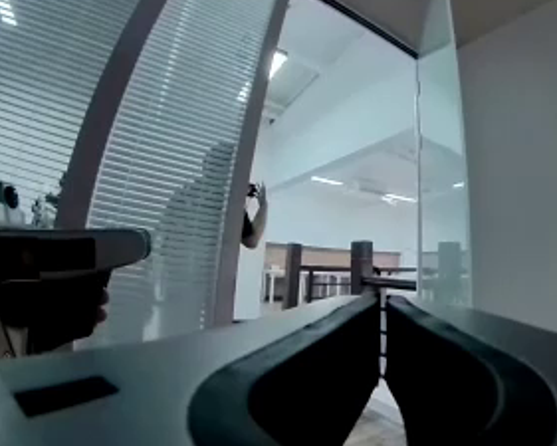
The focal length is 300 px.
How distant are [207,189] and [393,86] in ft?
6.730

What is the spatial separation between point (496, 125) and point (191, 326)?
158.5 cm

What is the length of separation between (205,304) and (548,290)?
132.8cm

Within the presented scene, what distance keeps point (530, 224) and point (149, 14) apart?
1.735 metres

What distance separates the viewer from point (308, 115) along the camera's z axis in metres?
3.647

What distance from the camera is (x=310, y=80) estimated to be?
368.8 cm

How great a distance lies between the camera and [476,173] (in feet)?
4.297

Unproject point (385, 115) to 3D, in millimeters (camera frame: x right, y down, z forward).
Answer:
(885, -904, 2317)

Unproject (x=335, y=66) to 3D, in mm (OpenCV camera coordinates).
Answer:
(601, -1847, 3191)

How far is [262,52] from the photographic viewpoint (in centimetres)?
102.2

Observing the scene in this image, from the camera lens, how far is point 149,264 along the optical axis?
2.934ft

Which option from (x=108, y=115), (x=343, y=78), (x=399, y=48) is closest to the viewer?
(x=108, y=115)

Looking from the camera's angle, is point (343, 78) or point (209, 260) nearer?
point (209, 260)

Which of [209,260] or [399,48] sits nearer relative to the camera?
[209,260]

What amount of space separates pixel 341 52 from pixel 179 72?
2.875 m

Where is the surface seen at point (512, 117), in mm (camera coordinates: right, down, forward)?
(1144, -485, 1104)

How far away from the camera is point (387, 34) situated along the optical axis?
128.4cm

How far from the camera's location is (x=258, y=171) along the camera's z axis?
4.587 m

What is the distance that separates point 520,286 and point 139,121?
161.5cm

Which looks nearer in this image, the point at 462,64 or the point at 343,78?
the point at 462,64

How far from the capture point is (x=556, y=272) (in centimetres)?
93.0

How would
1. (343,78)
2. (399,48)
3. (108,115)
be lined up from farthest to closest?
(343,78) → (399,48) → (108,115)

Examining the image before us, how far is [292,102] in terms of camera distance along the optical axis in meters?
4.219
